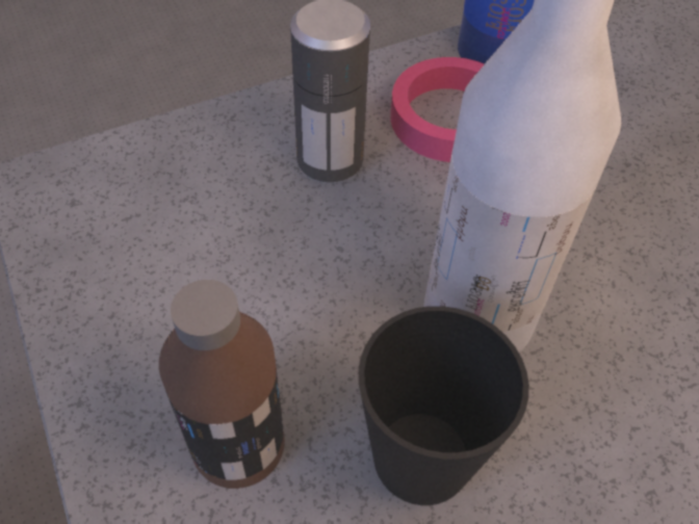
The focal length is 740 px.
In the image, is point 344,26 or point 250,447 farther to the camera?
point 344,26

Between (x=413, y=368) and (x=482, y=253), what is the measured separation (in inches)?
3.08

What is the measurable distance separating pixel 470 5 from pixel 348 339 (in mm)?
316

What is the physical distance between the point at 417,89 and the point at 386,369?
1.012 feet

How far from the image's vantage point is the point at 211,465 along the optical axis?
41.1 centimetres

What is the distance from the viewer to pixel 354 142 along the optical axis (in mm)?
553

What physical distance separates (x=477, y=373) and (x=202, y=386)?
0.155m

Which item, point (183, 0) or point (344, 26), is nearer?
point (344, 26)

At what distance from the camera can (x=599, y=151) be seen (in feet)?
1.134

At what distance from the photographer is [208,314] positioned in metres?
0.329

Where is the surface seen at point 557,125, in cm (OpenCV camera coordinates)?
(9.2, -6.0, 33.2)

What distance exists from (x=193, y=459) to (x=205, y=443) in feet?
0.153

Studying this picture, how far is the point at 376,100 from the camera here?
25.24 inches

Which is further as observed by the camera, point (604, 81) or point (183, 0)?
point (183, 0)

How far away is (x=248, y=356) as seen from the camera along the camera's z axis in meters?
0.350

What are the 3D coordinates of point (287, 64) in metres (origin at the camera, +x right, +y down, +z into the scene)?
(-0.146, -0.465, 1.751)

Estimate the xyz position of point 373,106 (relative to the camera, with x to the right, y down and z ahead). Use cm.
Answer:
(2.1, -13.3, 63.6)

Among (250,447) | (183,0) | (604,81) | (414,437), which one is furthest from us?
(183,0)

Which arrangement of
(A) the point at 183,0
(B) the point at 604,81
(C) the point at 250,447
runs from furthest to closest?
1. (A) the point at 183,0
2. (C) the point at 250,447
3. (B) the point at 604,81

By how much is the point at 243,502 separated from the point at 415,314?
0.154 metres

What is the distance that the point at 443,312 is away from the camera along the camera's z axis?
1.288ft

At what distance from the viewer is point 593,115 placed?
1.096ft

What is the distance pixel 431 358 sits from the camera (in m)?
0.422
